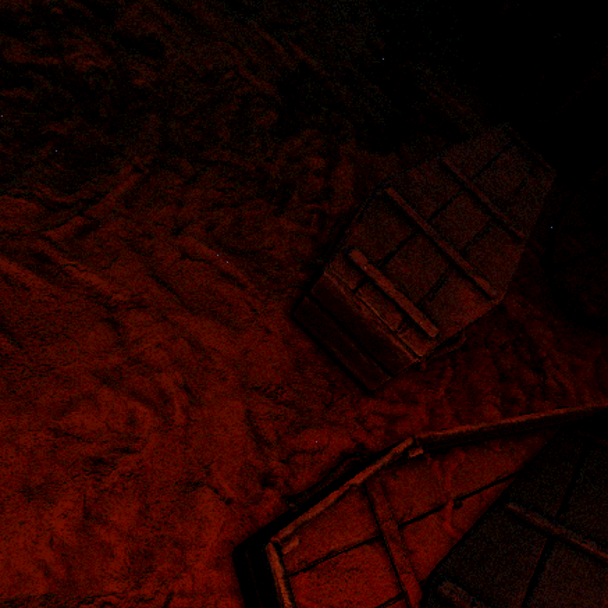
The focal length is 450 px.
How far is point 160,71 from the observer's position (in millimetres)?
2266

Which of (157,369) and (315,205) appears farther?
(315,205)

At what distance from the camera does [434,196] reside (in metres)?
2.10

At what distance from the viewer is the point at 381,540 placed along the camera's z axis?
1522 mm

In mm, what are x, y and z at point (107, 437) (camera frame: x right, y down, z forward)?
(-616, 425, 1372)

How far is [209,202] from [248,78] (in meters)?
0.81

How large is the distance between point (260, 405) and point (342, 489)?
517 mm

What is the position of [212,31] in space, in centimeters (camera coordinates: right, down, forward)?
(-47, -140, 250)

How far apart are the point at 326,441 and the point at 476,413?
0.84 m

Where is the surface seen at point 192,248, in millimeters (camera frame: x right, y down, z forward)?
(-457, -219, 1884)

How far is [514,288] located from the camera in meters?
2.67

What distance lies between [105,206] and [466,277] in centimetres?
149

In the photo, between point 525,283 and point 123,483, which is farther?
point 525,283

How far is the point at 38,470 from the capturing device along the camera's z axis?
1.25 m

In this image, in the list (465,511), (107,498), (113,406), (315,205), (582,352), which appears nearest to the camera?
(107,498)

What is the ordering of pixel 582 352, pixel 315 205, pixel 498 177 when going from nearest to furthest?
pixel 315 205 < pixel 498 177 < pixel 582 352

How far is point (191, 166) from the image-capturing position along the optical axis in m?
2.11

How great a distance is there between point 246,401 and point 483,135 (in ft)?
6.77

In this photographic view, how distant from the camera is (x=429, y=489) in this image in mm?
1714

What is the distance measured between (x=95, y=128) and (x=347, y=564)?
6.61 ft

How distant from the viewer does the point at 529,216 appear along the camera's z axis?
239cm

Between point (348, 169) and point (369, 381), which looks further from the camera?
point (348, 169)

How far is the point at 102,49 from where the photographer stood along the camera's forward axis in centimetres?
216
